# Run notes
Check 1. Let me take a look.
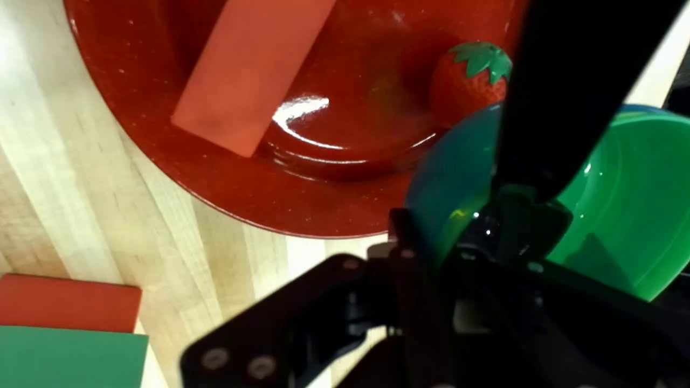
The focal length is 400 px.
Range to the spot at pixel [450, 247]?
12.3cm.
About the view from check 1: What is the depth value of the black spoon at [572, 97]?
8.1cm.
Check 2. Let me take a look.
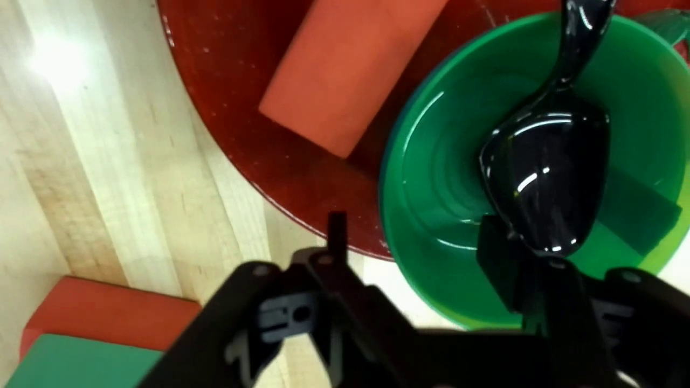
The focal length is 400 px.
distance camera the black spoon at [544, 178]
15.7cm.
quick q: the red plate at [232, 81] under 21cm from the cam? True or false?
True.
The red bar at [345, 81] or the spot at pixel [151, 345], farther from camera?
The spot at pixel [151, 345].
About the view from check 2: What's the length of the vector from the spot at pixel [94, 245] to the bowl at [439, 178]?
17.0cm.
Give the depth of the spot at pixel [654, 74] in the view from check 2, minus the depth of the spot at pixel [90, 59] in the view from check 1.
-2.1cm.
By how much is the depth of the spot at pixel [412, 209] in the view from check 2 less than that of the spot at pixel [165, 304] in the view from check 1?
10.1cm.
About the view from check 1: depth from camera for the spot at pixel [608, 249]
17.2cm.
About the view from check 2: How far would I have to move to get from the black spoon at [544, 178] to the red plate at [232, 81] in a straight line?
12.7cm.
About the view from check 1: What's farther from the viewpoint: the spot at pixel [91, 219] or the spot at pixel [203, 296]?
The spot at pixel [203, 296].
